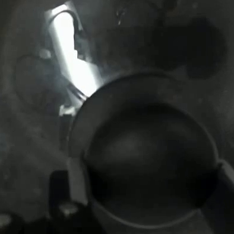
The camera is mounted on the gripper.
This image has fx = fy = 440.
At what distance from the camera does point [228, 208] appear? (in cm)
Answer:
Close to 14.7 cm.
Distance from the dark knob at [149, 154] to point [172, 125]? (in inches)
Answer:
That's roughly 0.5 in.
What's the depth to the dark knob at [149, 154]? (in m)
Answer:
It's 0.153 m away.
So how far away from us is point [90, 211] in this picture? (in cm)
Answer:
12.6 cm or so.
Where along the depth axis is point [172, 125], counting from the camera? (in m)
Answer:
It's 0.155 m away.
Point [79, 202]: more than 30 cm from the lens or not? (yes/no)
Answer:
No.
